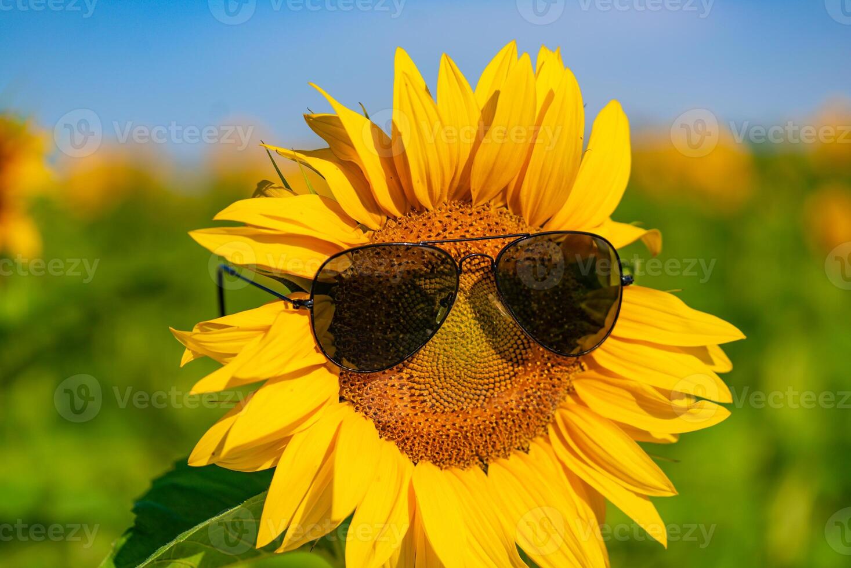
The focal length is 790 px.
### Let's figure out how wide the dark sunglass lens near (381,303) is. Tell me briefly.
Maybe 6.5 centimeters.

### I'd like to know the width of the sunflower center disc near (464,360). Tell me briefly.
Around 11.6 centimeters, I'd say.

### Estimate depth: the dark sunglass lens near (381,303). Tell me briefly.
Close to 33.1 centimeters.

